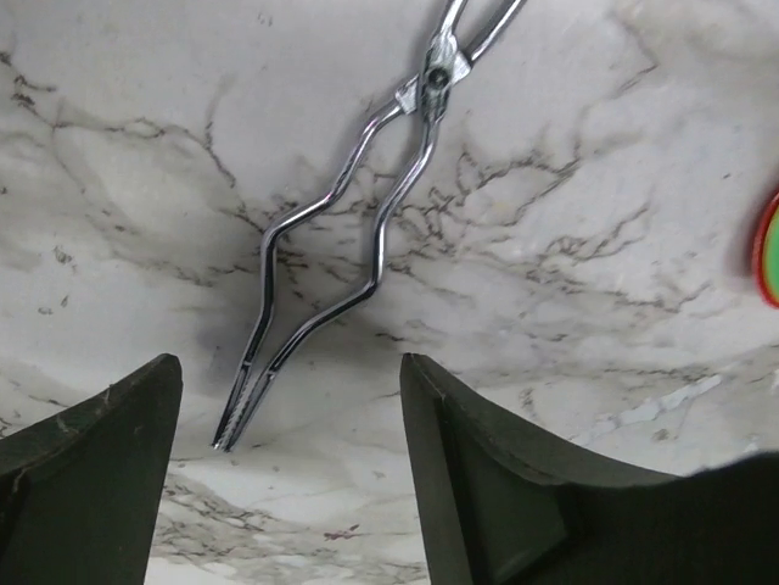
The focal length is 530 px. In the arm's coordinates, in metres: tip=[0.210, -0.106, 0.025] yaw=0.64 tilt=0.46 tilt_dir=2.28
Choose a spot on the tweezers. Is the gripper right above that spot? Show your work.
Tweezers: pixel (419, 96)
Going straight down, the gripper lands at: (296, 341)
Gap right in the picture: about 0.032 m
Gap up in the picture: about 0.071 m
Picture right, in the arm's axes = (cos(yaw), sin(yaw)) = (cos(0.64), sin(0.64)) = (0.802, 0.597)
Picture up, in the arm's axes = (-sin(yaw), cos(yaw)) = (-0.597, 0.802)
Move = gap right * picture right + gap up * picture up = 0.032 * (0.802, 0.597) + 0.071 * (-0.597, 0.802) = (-0.017, 0.076) m
Target = tip + move = (0.210, -0.106) + (-0.017, 0.076) = (0.193, -0.030) m
Distance to move = sqrt((-0.017)^2 + 0.076^2) = 0.078 m
Lined up (within 0.02 m)? 0.078 >= 0.02, so no
